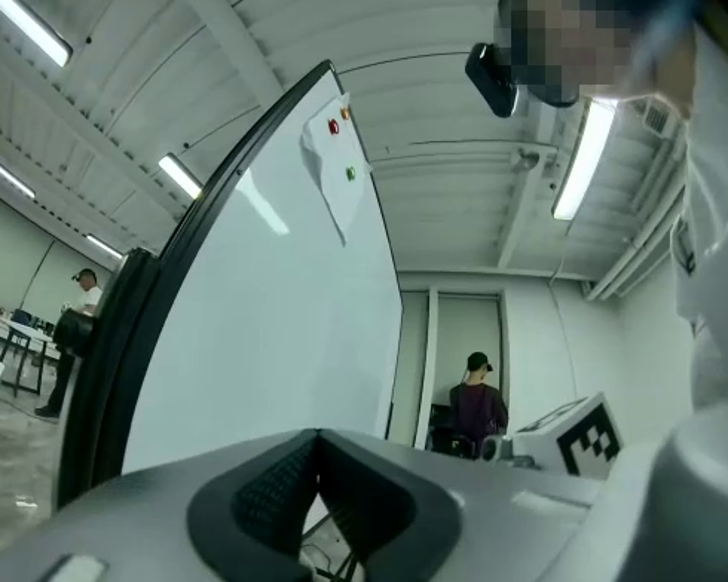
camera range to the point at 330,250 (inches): 13.1
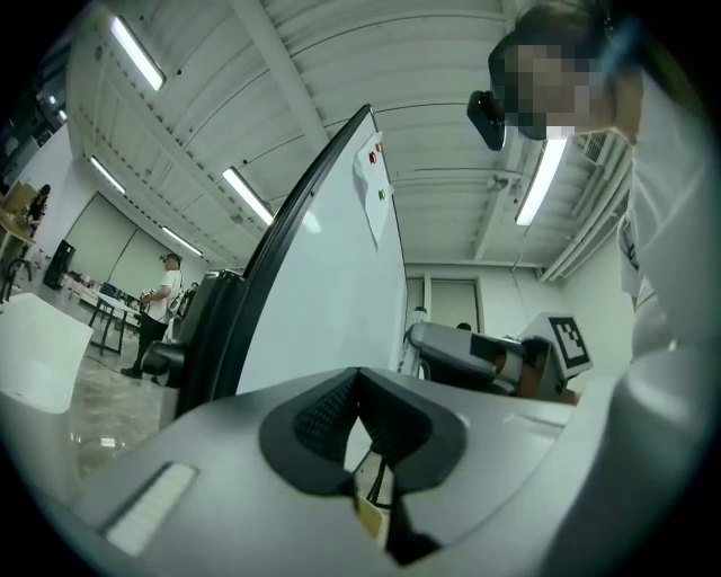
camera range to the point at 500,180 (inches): 33.4
